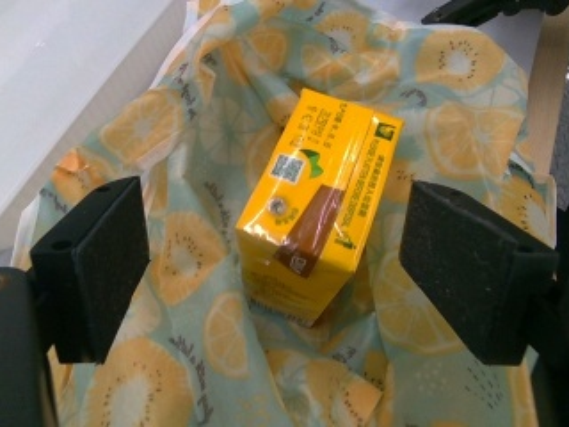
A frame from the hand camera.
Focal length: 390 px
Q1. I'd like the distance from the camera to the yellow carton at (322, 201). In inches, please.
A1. 5.0 in or so.

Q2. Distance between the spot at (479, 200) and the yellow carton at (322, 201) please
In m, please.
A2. My estimate is 0.072 m.

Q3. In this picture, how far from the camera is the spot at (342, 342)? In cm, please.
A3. About 18.4 cm from the camera.

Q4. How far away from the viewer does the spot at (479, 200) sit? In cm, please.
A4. The camera is 15.9 cm from the spot at (479, 200).

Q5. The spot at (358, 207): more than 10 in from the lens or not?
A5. no

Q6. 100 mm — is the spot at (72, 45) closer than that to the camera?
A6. no

